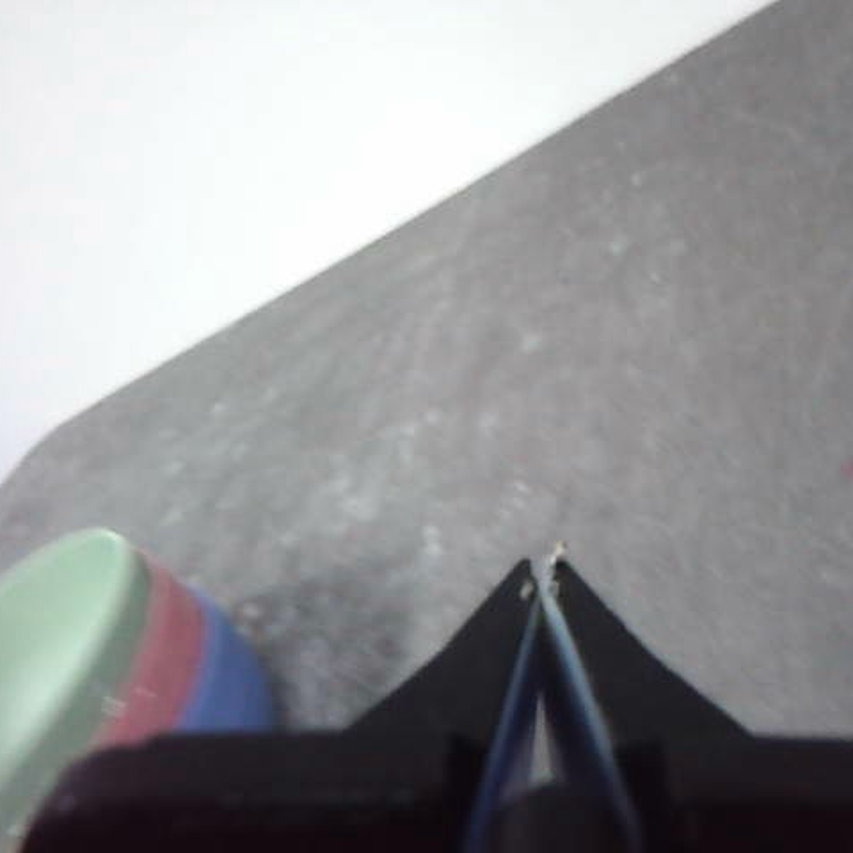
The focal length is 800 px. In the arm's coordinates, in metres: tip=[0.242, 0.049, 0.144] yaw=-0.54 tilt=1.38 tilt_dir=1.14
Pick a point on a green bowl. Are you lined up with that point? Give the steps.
Green bowl: at (52, 635)
Spot straight below the gripper: below the picture
Error right in the picture ≈ -0.280 m
Error up in the picture ≈ 0.149 m
Picture right, in the arm's axes = (cos(yaw), sin(yaw)) = (cos(-0.54), sin(-0.54)) = (0.858, -0.514)
Picture up, in the arm's axes = (-sin(yaw), cos(yaw)) = (0.514, 0.858)
Move = error right × picture right + error up × picture up = -0.280 × (0.858, -0.514) + 0.149 × (0.514, 0.858) = (-0.164, 0.272) m
Goal = tip + move = (0.242, 0.049) + (-0.164, 0.272) = (0.078, 0.321) m
Distance to move = √((-0.164)² + 0.272²) = 0.318 m
Lined up (within 0.02 m)? 0.318 ≥ 0.02, so no
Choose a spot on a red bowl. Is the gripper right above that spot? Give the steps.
Red bowl: at (146, 709)
Spot straight below the gripper: below the picture
Error right in the picture ≈ -0.185 m
Error up in the picture ≈ 0.077 m
Picture right, in the arm's axes = (cos(yaw), sin(yaw)) = (cos(-0.54), sin(-0.54)) = (0.858, -0.514)
Picture up, in the arm's axes = (-sin(yaw), cos(yaw)) = (0.514, 0.858)
Move = error right × picture right + error up × picture up = -0.185 × (0.858, -0.514) + 0.077 × (0.514, 0.858) = (-0.119, 0.161) m
Goal = tip + move = (0.242, 0.049) + (-0.119, 0.161) = (0.123, 0.210) m
Distance to move = √((-0.119)² + 0.161²) = 0.200 m
Lined up (within 0.02 m)? 0.200 ≥ 0.02, so no
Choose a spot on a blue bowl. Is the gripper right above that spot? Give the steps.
Blue bowl: at (230, 701)
Spot straight below the gripper: below the picture
Error right in the picture ≈ -0.183 m
Error up in the picture ≈ 0.100 m
Picture right, in the arm's axes = (cos(yaw), sin(yaw)) = (cos(-0.54), sin(-0.54)) = (0.858, -0.514)
Picture up, in the arm's axes = (-sin(yaw), cos(yaw)) = (0.514, 0.858)
Move = error right × picture right + error up × picture up = -0.183 × (0.858, -0.514) + 0.100 × (0.514, 0.858) = (-0.106, 0.180) m
Goal = tip + move = (0.242, 0.049) + (-0.106, 0.180) = (0.136, 0.229) m
Distance to move = √((-0.106)² + 0.180²) = 0.209 m
Lined up (within 0.02 m)? 0.209 ≥ 0.02, so no
